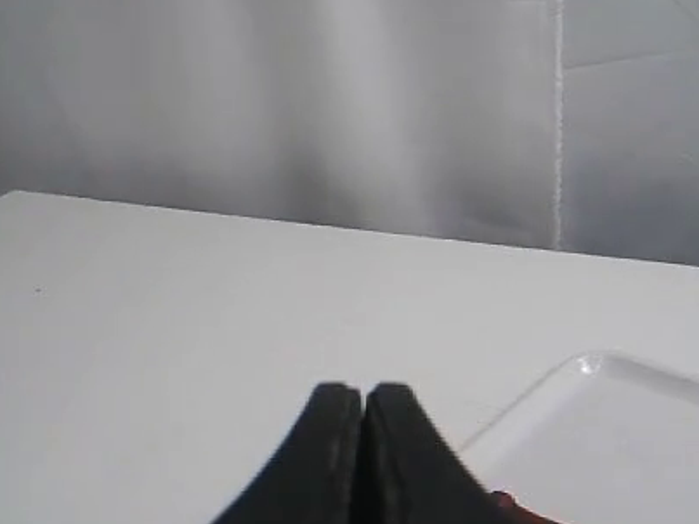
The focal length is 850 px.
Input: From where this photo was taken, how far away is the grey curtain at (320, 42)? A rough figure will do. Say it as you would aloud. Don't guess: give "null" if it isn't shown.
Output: Ninety centimetres
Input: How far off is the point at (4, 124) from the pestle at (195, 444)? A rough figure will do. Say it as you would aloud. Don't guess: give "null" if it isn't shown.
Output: null
